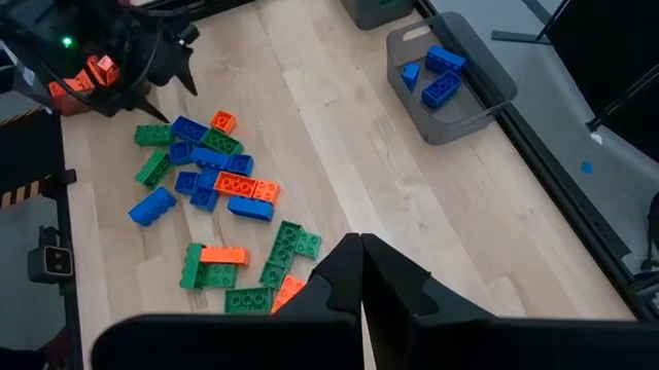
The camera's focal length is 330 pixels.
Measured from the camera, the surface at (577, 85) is 150 cm away.
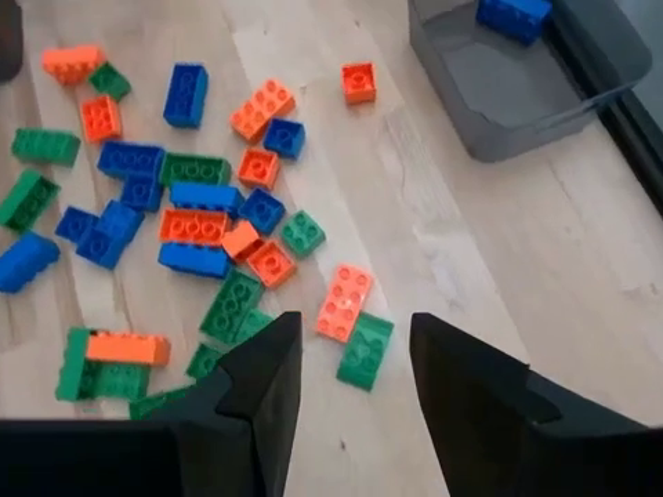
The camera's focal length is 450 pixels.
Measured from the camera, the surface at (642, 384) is 37 cm away.
